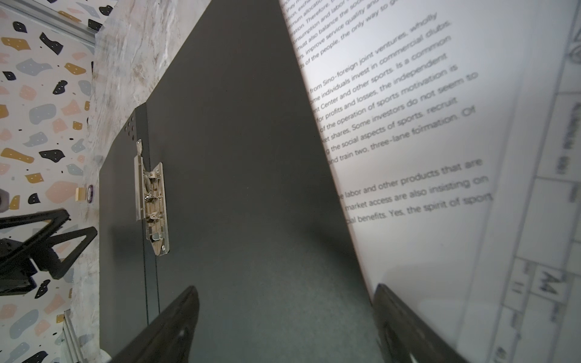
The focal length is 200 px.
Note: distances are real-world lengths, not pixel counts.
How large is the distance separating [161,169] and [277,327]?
0.678 feet

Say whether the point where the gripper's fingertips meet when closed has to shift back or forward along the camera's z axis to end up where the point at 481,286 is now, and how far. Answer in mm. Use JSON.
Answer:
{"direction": "back", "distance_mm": 19}

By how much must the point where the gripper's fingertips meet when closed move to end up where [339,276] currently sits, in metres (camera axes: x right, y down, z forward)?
(0.029, -0.003, 0.012)

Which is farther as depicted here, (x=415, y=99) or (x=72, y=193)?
(x=72, y=193)

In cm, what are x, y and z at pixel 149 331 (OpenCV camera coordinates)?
(-4.6, 4.7, 6.7)

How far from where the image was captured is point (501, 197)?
73mm

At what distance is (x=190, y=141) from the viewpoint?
0.206 meters

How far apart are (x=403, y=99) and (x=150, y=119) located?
296 millimetres

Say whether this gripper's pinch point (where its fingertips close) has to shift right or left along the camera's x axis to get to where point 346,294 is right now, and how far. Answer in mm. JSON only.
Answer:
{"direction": "right", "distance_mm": 32}

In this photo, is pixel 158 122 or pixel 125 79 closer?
pixel 158 122

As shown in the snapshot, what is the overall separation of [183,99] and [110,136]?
0.290 meters

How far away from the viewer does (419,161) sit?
0.089 meters

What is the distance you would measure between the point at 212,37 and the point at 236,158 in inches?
4.71

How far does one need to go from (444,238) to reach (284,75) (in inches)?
4.84

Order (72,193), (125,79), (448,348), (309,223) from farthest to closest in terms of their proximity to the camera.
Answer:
(72,193)
(125,79)
(309,223)
(448,348)

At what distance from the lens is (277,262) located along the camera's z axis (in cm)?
13.1

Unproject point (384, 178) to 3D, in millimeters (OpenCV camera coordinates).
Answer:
(47, -1, 97)

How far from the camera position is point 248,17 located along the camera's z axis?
163mm

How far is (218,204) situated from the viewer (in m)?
0.172

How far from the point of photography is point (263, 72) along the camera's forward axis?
0.149 metres

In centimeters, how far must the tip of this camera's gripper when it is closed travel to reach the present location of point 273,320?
5.1

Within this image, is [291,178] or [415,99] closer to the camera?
[415,99]

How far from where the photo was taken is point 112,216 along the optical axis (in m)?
0.344

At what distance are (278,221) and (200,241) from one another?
0.093 meters

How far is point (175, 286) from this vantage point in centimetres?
20.5

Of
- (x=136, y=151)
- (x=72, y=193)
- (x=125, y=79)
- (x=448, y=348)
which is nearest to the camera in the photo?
(x=448, y=348)

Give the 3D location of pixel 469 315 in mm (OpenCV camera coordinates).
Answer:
(69, 48, 76)
